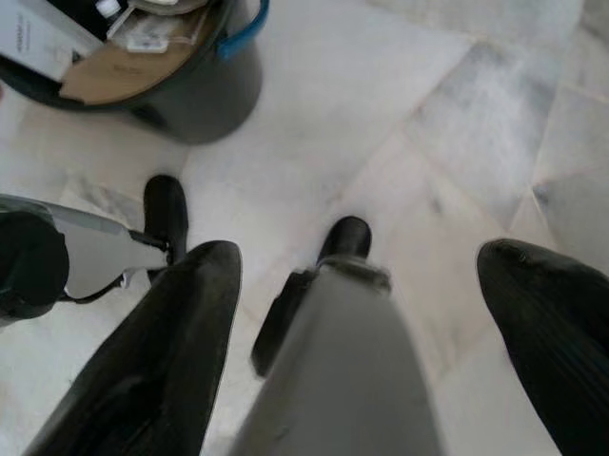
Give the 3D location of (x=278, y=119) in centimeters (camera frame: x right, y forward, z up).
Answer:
(-3.1, 62.8, 17.3)

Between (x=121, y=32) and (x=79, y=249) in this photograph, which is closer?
(x=79, y=249)

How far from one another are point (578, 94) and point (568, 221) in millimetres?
197

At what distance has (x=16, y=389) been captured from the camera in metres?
0.726

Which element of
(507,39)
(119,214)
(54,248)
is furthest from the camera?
(119,214)

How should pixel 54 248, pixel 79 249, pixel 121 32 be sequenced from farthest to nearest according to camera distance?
pixel 121 32, pixel 79 249, pixel 54 248

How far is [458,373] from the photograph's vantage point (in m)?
0.615

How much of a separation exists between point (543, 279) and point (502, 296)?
0.044ft

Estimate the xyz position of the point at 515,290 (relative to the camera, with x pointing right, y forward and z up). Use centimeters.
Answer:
(4.6, 8.0, -1.4)

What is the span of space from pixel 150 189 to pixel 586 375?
649 mm

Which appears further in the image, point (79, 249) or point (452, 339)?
point (452, 339)

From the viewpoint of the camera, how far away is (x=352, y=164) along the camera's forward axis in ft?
2.030

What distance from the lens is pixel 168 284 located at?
0.237 ft

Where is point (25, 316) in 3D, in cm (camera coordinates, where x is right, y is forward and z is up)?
(-20.4, 28.9, -7.0)

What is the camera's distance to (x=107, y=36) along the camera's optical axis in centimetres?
48.1

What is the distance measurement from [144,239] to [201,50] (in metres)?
0.301

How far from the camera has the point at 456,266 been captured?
0.608 m

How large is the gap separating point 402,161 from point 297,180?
173 mm

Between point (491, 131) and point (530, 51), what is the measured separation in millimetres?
135

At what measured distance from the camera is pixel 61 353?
69.8cm

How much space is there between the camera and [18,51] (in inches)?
16.39

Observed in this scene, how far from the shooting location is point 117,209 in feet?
2.199

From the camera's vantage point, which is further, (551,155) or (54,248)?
(551,155)
